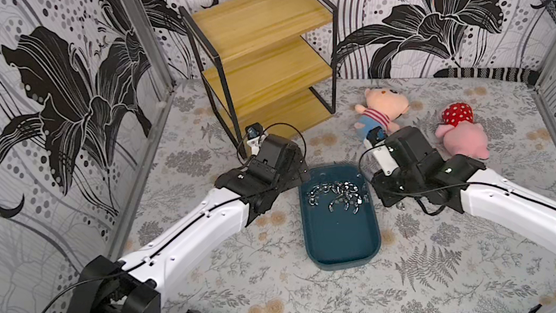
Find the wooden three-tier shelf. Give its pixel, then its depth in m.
(267, 55), 1.071 m
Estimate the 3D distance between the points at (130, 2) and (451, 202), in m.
0.928
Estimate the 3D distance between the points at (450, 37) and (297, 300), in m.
0.824
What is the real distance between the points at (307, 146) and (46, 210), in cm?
59.0
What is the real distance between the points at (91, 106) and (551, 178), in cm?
113.7
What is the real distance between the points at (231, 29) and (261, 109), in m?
0.206
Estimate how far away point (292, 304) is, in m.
0.821
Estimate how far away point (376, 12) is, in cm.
109.2
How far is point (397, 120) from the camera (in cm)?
110.6
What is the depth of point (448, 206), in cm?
60.9
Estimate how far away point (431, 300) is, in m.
0.826
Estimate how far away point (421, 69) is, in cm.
124.7
